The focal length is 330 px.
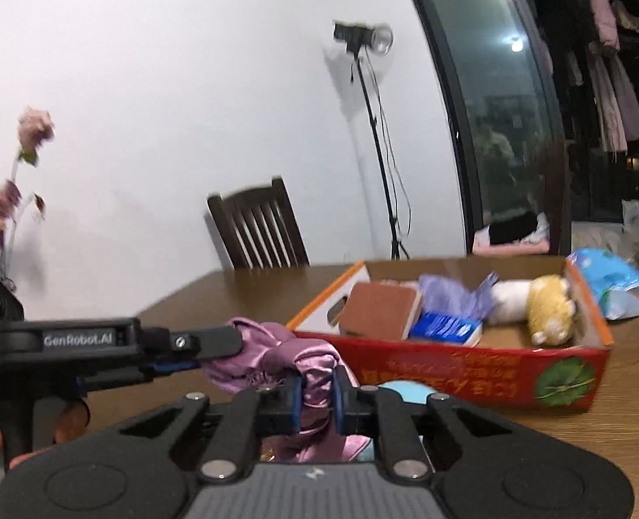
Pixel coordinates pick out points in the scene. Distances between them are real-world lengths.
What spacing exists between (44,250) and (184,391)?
52.5 cm

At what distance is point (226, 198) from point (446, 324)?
815mm

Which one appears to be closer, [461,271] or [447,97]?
[461,271]

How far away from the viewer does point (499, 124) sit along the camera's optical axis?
1564mm

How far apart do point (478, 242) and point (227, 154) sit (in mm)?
1247

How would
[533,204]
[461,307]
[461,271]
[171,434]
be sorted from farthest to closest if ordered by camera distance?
[533,204], [461,271], [461,307], [171,434]

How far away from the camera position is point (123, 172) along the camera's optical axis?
2.425 ft

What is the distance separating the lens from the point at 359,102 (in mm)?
1789

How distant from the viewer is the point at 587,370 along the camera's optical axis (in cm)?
18.7

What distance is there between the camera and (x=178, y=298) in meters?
0.792

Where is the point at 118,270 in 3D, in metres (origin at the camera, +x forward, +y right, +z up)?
(0.727, -0.519, -0.016)

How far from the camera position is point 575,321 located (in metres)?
0.275

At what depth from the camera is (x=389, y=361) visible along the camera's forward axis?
287mm

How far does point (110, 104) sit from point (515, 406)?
3.399ft

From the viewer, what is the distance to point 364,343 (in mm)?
295

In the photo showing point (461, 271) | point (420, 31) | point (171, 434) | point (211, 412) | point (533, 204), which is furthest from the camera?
point (533, 204)

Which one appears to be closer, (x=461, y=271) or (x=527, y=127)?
(x=461, y=271)

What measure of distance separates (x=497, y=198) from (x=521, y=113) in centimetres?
55.2

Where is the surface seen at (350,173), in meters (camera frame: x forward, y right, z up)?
(1.873, 0.182, 0.506)

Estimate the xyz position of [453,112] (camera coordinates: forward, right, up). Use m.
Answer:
(1.614, 0.756, 0.853)

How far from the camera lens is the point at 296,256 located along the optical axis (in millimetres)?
1296

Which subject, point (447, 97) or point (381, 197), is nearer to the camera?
point (447, 97)

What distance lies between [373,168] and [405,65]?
0.676 metres
